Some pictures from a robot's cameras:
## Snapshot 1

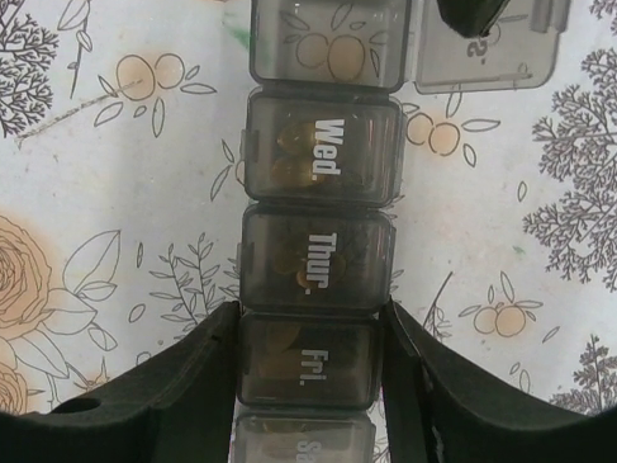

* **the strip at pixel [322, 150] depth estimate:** 124 mm
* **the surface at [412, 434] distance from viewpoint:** 95 mm
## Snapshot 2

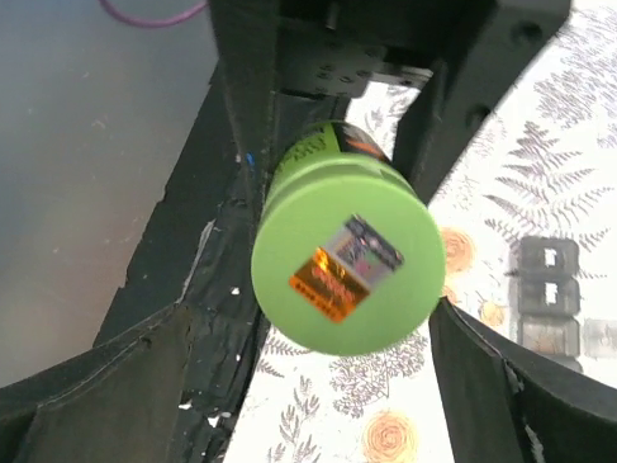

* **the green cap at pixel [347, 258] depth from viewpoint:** 122 mm
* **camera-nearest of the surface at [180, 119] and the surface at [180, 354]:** The surface at [180, 354]
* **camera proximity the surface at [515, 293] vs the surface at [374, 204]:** The surface at [374, 204]
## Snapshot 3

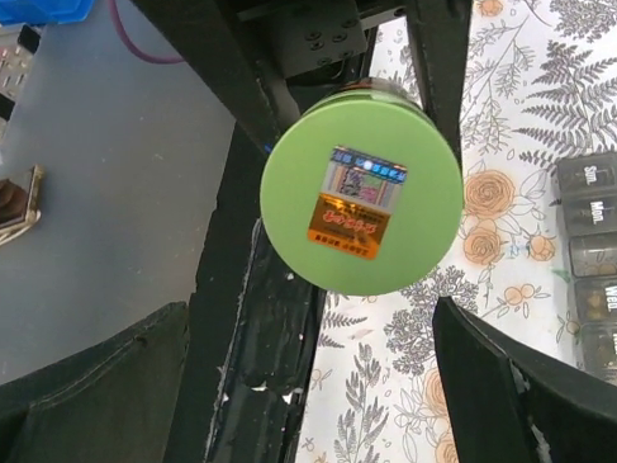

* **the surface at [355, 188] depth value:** 120 mm
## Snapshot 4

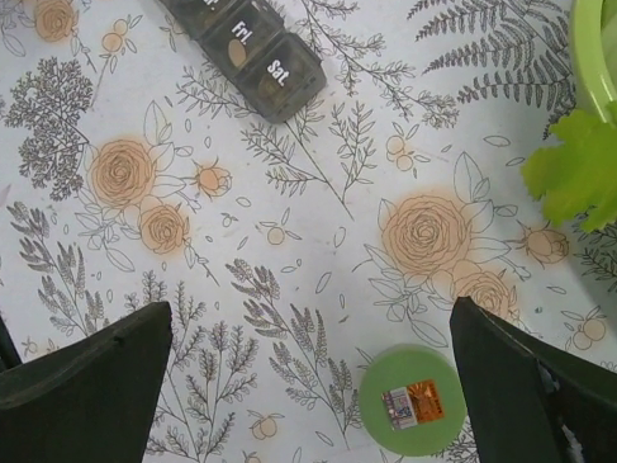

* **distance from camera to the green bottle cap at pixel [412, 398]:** 224 mm
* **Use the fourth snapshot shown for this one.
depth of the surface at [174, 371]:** 267 mm
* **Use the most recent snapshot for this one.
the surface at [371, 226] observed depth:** 253 mm
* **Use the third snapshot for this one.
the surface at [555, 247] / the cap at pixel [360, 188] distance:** 272 mm
